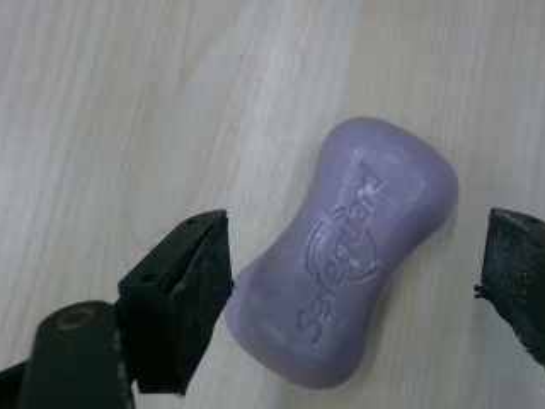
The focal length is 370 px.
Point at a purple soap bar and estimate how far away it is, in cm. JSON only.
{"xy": [380, 200], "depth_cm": 11.8}
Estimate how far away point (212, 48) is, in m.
0.165
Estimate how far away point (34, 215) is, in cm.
15.9
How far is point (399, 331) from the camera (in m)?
0.143
